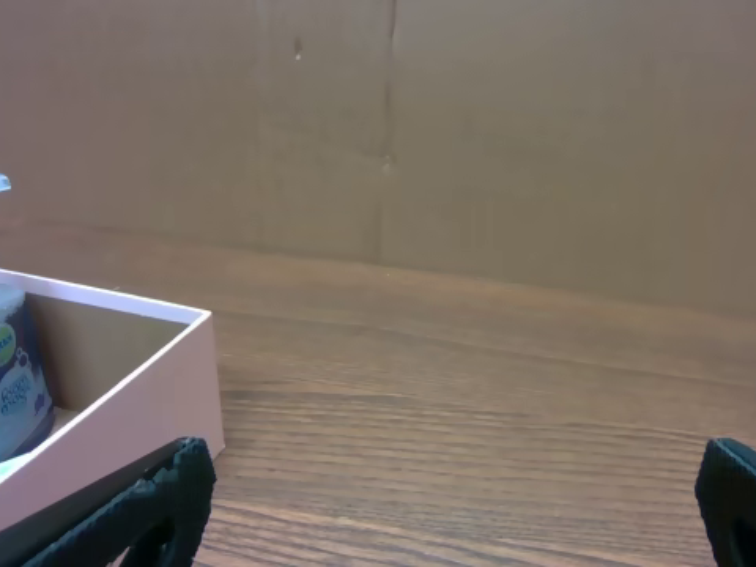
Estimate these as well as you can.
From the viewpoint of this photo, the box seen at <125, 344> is 13 inches away.
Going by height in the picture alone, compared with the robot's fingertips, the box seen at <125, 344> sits higher.
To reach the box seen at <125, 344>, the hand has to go left.
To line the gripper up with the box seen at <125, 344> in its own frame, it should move 8 inches to the left and 4 inches down.
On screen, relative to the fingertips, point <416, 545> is lower.
